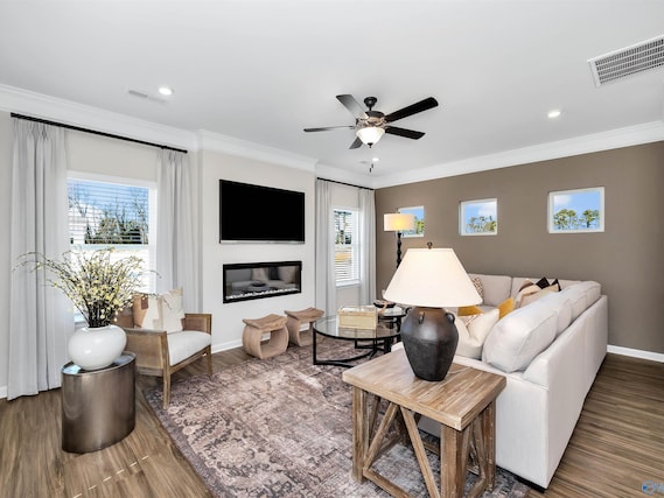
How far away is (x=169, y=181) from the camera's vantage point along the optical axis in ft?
12.1

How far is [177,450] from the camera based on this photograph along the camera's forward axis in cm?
209

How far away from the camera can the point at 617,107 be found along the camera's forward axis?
11.3 ft

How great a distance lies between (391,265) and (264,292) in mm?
2884

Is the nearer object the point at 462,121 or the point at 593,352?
the point at 593,352

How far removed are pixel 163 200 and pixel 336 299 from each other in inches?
135

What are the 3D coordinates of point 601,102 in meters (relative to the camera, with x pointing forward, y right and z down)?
(3.31, 2.65, -1.45)

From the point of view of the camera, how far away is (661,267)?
394cm

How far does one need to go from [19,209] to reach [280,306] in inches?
123

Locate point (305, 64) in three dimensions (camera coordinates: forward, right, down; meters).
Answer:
(2.50, -0.22, -1.44)

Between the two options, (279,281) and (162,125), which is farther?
(279,281)

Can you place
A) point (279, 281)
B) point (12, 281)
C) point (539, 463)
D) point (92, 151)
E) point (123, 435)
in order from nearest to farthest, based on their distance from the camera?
point (539, 463)
point (123, 435)
point (12, 281)
point (92, 151)
point (279, 281)

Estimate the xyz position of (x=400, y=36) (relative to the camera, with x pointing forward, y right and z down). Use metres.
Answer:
(2.22, 0.46, -1.45)

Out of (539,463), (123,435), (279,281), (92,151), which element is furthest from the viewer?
(279,281)

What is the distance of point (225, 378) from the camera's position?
3215 mm

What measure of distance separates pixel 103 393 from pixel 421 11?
3.20 meters

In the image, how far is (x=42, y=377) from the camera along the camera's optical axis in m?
2.83

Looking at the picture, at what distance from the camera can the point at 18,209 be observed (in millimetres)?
2739

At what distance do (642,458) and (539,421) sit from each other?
103 centimetres

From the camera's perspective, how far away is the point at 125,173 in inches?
134

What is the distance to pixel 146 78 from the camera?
104 inches

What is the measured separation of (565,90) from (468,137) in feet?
4.12

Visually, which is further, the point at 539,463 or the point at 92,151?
the point at 92,151
